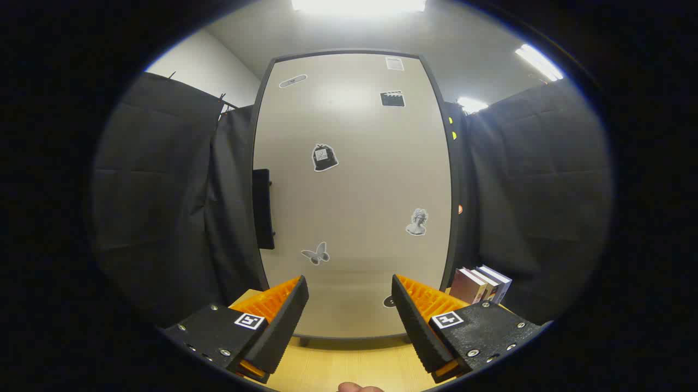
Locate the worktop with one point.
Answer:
(349, 365)

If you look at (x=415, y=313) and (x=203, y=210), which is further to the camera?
(x=203, y=210)

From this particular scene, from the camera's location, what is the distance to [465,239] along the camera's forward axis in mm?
927

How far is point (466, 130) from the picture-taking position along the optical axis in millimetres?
953

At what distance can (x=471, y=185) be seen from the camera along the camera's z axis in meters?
0.930

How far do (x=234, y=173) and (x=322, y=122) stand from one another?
866 mm

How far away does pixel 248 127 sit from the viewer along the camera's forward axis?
37.39 inches

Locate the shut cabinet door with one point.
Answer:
(354, 206)

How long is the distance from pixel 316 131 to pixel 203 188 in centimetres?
94.5

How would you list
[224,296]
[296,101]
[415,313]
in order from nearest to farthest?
[415,313] → [296,101] → [224,296]

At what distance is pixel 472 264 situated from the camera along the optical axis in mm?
848

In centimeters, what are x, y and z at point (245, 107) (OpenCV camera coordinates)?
(-82.1, -82.9, 97.2)

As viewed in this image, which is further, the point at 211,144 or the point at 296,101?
the point at 211,144

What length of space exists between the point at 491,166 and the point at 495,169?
3.5 centimetres

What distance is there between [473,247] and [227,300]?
1506mm

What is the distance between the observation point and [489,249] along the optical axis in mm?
770

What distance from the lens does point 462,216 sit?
0.951m

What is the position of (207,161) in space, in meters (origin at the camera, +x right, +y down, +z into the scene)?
(-0.912, -0.298, 0.805)

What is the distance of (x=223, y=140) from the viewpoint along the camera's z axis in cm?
87.6
